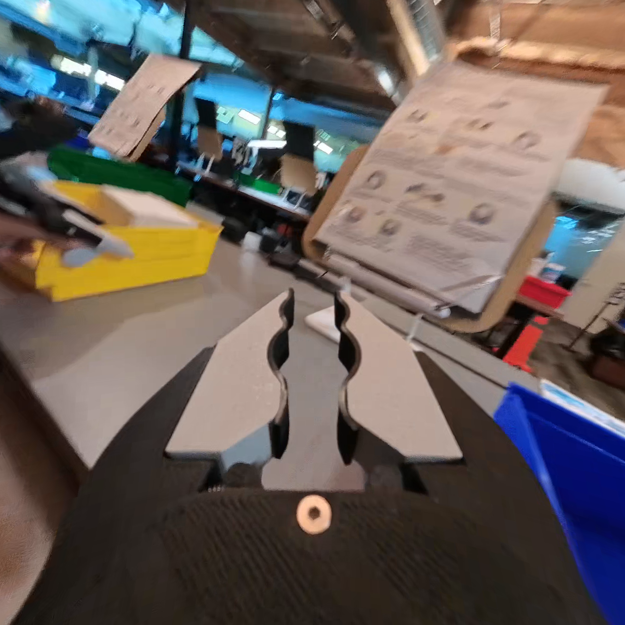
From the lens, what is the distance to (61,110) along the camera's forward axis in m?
0.28

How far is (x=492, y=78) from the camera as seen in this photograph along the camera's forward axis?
1.670 ft

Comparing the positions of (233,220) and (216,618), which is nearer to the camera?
(216,618)

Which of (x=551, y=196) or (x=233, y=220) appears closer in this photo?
(x=551, y=196)

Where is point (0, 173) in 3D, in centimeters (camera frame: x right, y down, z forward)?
(-28.1, -12.5, 26.3)

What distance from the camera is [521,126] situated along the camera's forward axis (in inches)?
17.85

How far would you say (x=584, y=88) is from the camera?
0.46 metres

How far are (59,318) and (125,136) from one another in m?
1.05

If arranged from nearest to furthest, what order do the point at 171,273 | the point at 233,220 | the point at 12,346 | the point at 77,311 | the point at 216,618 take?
the point at 216,618, the point at 12,346, the point at 77,311, the point at 171,273, the point at 233,220

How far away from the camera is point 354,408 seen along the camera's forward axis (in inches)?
2.88

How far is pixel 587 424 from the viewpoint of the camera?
323mm

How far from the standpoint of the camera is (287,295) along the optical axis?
4.97 inches

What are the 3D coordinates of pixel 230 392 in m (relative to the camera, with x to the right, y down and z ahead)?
(-0.022, 0.022, 0.078)

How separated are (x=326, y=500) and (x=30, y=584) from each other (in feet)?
1.00

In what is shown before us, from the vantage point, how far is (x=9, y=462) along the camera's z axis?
0.26m

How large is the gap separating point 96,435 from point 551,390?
82.2cm

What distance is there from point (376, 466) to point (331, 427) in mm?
276

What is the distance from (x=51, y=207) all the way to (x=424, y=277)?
45.7cm

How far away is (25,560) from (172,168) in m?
1.77

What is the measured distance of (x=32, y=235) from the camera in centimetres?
29.2

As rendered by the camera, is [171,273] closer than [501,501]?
No

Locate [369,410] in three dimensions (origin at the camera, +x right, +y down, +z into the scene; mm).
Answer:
(15, 25, 73)

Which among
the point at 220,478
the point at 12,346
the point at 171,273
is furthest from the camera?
the point at 171,273
